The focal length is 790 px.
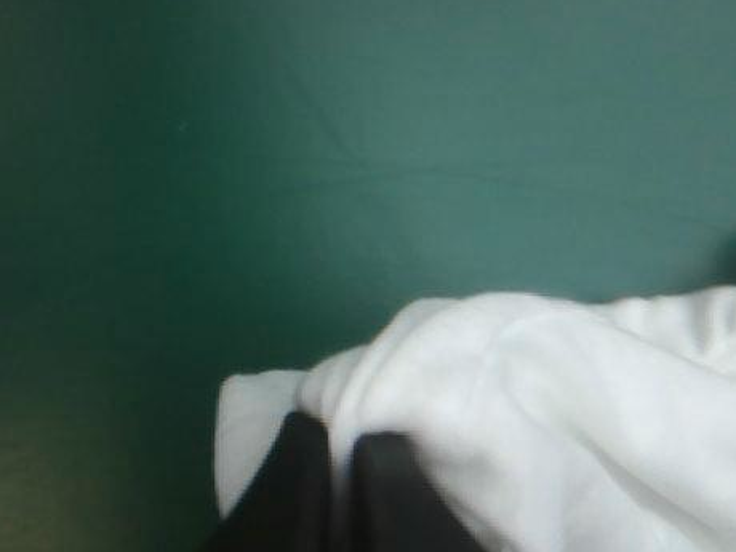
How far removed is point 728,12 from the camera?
0.242 metres

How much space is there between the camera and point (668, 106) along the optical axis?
23.9 centimetres

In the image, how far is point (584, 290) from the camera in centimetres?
23.3

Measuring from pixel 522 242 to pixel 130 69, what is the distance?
0.427 ft

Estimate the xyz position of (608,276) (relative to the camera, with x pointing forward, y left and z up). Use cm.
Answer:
(23.3, -7.0, 0.0)

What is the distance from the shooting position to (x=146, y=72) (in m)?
0.240

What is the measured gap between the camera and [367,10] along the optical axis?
24.3 centimetres

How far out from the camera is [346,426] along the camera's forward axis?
0.356ft

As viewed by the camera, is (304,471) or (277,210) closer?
(304,471)

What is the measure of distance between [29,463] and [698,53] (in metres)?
0.230

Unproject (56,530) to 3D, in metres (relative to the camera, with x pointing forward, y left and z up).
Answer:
(0.223, 0.088, -0.072)

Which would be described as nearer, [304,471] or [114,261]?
[304,471]

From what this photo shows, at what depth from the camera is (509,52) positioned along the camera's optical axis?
9.52 inches

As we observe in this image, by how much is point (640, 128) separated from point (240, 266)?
12.6 centimetres

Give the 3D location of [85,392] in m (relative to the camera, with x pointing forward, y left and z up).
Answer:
(0.227, 0.082, -0.034)

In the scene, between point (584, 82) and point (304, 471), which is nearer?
point (304, 471)

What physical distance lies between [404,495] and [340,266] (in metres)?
0.145

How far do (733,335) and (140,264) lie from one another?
16.1 centimetres

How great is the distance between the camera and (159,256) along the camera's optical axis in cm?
23.3

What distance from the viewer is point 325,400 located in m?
0.113

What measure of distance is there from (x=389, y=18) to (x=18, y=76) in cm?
11.5
